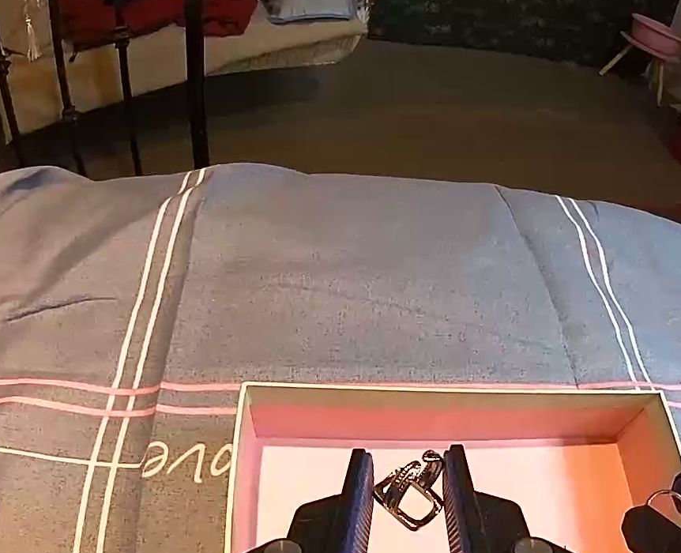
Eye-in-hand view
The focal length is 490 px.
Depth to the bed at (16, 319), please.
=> roughly 0.277 m
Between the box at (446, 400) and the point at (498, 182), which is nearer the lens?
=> the box at (446, 400)
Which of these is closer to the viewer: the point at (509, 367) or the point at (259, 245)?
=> the point at (509, 367)
